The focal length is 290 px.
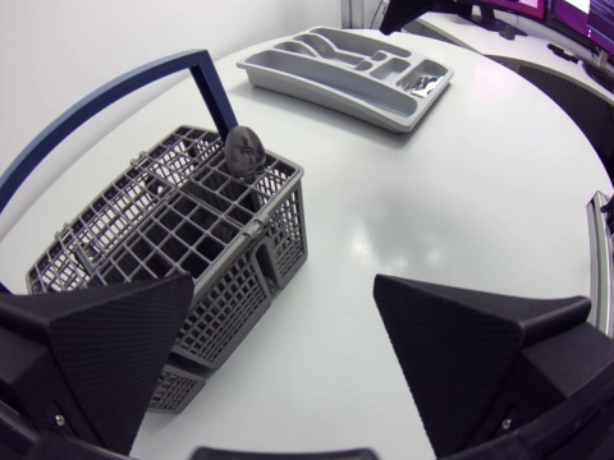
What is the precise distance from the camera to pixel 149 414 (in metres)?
0.205

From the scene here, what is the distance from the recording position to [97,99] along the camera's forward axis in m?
0.112

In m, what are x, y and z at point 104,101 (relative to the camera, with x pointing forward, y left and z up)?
(0.116, 0.108, 0.068)

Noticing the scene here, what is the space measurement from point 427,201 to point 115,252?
0.327 m

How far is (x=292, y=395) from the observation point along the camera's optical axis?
0.221 meters

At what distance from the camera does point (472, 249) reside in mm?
289

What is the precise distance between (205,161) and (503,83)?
70.7 centimetres

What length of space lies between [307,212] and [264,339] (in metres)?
0.151

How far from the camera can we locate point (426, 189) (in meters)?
0.342

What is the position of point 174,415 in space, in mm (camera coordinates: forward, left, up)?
(207, 117, -176)

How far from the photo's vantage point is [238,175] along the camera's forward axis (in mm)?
199

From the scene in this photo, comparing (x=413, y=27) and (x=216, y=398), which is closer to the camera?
(x=216, y=398)

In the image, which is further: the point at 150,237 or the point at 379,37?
the point at 379,37

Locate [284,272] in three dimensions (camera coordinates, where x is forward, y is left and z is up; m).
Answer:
(0.270, 0.021, -0.040)

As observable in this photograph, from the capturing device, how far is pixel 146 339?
0.224 ft

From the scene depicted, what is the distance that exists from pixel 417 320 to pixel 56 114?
25.42 inches

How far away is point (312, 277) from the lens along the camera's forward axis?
0.940 ft

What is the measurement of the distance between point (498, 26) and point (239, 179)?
1.428 m

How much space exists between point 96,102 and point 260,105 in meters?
0.400

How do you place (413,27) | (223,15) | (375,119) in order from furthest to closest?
(413,27)
(223,15)
(375,119)

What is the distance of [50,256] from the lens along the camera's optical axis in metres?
0.172

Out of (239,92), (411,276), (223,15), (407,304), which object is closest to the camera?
(407,304)

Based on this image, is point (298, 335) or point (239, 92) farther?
point (239, 92)
